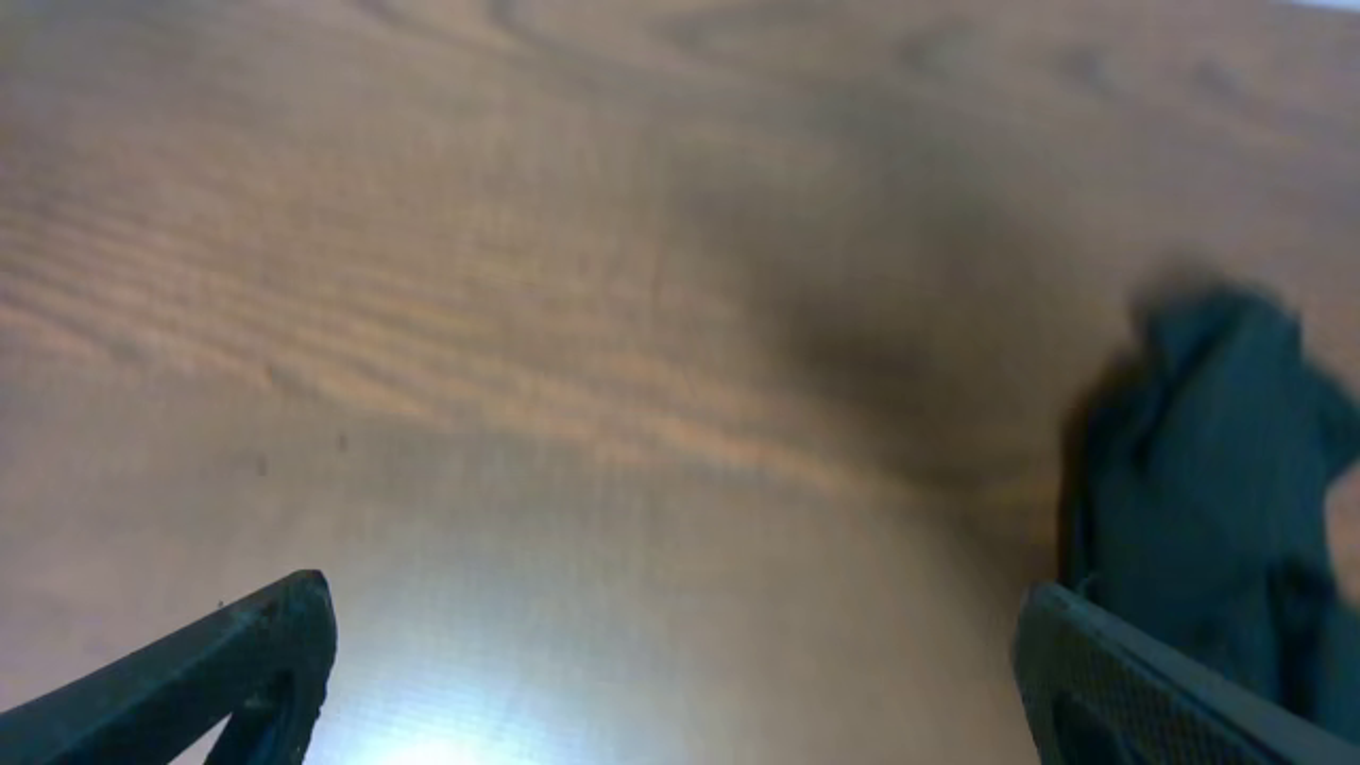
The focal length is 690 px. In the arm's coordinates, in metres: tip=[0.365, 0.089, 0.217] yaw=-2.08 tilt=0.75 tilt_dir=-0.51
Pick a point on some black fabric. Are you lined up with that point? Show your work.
Black fabric: at (1220, 445)
Where the gripper would land if lowered straight down: (674, 614)
Offset right in the image: about 0.232 m
Offset up in the image: about 0.070 m
Image right, in the arm's axes = (cos(yaw), sin(yaw)) = (cos(-2.08), sin(-2.08)) = (-0.487, -0.873)
Image up, in the arm's axes = (-sin(yaw), cos(yaw)) = (0.873, -0.487)
Move = offset right * image right + offset up * image up = 0.232 * (-0.487, -0.873) + 0.070 * (0.873, -0.487) = (-0.052, -0.237) m
Target = tip + move = (0.365, 0.089) + (-0.052, -0.237) = (0.313, -0.148) m
Distance to move = sqrt((-0.052)^2 + (-0.237)^2) = 0.243 m
Lined up (within 0.02 m)? 0.243 >= 0.02, so no
